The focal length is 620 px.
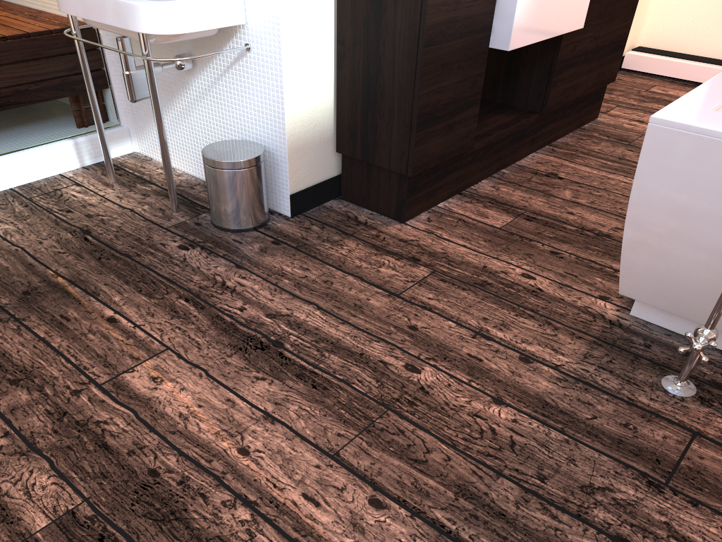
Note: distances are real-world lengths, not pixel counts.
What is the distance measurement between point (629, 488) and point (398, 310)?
2.64 ft

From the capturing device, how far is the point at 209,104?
2397 mm

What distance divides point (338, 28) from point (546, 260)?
1.07 meters

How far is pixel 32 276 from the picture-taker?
200 centimetres

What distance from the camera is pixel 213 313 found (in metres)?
1.86

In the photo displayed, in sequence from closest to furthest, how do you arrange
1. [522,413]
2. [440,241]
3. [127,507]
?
1. [127,507]
2. [522,413]
3. [440,241]

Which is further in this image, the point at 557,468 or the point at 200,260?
the point at 200,260

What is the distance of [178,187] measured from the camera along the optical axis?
2601mm

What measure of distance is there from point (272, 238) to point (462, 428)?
3.52 feet

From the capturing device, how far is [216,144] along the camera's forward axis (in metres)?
2.24

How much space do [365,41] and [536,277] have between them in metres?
0.98

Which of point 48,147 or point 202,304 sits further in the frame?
point 48,147

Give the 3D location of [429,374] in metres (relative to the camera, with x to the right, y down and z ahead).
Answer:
(0.18, 0.21, 1.67)

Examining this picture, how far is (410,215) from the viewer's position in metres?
2.40

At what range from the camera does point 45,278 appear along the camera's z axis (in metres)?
2.00

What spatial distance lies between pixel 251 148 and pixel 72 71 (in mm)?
966

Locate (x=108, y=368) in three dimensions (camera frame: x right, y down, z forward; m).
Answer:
(-0.67, 0.19, 1.65)

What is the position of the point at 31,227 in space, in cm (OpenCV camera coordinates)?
(-120, -25, 227)

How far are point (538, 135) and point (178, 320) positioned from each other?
2.00 meters

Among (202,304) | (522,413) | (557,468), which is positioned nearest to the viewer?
(557,468)

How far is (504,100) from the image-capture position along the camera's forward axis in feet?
9.82

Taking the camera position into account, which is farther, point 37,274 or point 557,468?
point 37,274

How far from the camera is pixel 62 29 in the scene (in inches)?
97.7
